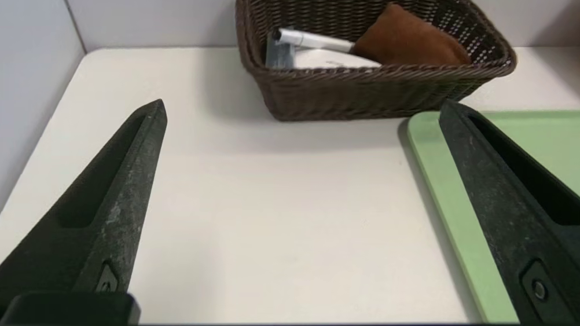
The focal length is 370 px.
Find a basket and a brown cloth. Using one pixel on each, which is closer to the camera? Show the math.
Basket: at (328, 6), depth ~ 50.4 cm
Brown cloth: at (400, 41), depth ~ 45.6 cm
Compare the depths: 45.6 < 50.4
Answer: brown cloth
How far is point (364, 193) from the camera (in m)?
0.38
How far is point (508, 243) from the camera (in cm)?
8.4
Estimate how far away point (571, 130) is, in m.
0.45
